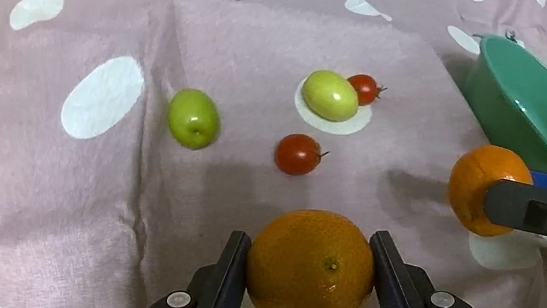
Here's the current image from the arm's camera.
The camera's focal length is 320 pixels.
[request] If a background remover erased everything farther away than the nearer of the orange at (310, 276) and the red tomato at (298, 154), would the orange at (310, 276) be erased?
[reply] No
[request] In a depth visualization where nearer surfaces are drawn brighter, which would appear brighter, the red tomato at (298, 154) or the orange at (310, 276)?
[reply] The orange
[request] In a y-up frame laid over the photo, is the y component of the offset vector from the orange at (310, 276) toward the red tomato at (298, 154) positive or negative?
[reply] Positive
